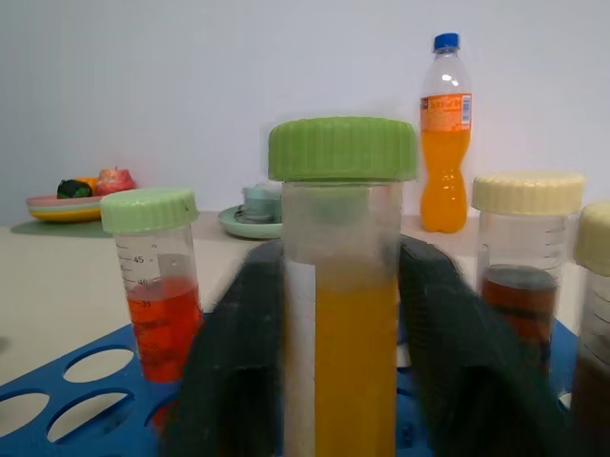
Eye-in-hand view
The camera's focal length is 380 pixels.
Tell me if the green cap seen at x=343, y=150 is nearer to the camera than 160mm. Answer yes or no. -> yes
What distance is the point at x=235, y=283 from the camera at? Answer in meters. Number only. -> 0.076
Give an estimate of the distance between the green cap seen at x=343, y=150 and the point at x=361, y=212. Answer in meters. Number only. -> 0.013
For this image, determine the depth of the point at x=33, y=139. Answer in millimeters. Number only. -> 840
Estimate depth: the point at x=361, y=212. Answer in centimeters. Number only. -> 7.7
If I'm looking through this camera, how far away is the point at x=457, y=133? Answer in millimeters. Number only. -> 481
